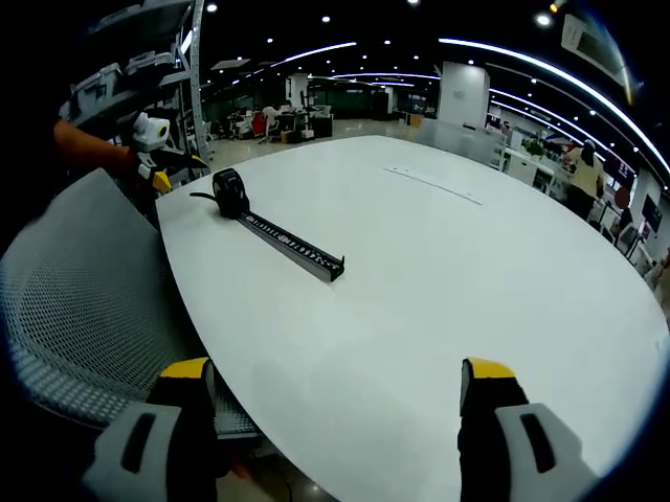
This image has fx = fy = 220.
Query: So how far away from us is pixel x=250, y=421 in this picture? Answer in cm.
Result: 13.2
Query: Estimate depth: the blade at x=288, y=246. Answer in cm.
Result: 28.8
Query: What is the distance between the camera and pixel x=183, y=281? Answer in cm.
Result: 24.9
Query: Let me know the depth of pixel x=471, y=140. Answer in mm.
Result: 931
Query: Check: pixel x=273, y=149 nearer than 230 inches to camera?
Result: yes
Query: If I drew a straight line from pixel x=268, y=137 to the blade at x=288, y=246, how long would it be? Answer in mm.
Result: 5346
